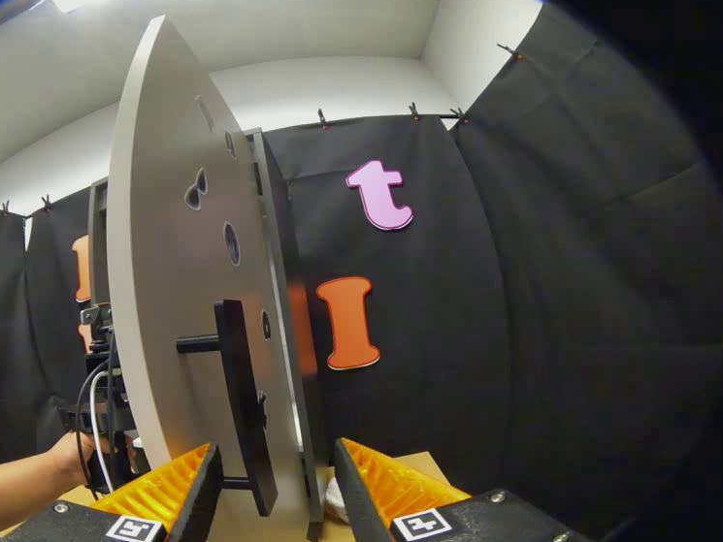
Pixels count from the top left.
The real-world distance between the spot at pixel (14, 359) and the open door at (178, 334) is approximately 111 cm.
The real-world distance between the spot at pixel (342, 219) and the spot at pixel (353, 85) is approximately 87 cm.
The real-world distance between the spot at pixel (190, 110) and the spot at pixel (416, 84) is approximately 137 cm.
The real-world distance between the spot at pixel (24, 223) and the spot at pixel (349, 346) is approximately 131 cm.
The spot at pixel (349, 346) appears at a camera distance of 65 cm.
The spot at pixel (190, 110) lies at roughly 19 cm from the camera.
